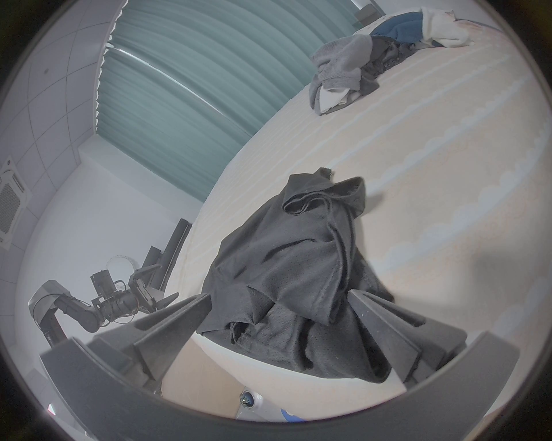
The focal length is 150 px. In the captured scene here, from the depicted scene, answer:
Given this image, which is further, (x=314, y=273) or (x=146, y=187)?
(x=146, y=187)

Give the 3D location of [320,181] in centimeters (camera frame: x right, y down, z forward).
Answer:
(4.8, -4.2, 15.3)

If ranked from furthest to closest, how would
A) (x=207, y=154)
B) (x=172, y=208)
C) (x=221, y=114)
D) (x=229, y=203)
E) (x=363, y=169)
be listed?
(x=172, y=208) → (x=207, y=154) → (x=221, y=114) → (x=229, y=203) → (x=363, y=169)

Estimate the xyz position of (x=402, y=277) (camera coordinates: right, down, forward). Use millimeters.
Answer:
(87, 39, 79)

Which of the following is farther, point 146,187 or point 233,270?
point 146,187

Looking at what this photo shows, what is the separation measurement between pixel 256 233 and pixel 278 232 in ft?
0.18

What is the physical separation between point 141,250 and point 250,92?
2.53m

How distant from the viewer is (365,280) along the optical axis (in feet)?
0.31

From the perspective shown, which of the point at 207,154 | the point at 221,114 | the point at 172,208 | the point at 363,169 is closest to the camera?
the point at 363,169

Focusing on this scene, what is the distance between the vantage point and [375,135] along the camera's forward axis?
15.8 centimetres

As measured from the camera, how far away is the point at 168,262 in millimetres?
1872

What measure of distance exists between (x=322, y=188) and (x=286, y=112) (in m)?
0.83

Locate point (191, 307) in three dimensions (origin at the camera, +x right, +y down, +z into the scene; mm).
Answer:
(-45, 47, 67)

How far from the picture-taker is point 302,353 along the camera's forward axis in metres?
0.09

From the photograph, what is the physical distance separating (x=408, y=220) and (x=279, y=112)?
121.3 cm

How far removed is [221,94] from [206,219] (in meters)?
1.36

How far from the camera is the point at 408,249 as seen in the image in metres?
0.08

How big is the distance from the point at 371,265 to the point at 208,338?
10.77 inches

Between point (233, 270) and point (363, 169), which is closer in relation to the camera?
point (363, 169)

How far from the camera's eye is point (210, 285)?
0.26m

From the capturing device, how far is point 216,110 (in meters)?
1.32

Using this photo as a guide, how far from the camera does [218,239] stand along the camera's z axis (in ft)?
1.36

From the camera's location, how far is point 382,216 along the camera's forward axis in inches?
4.41
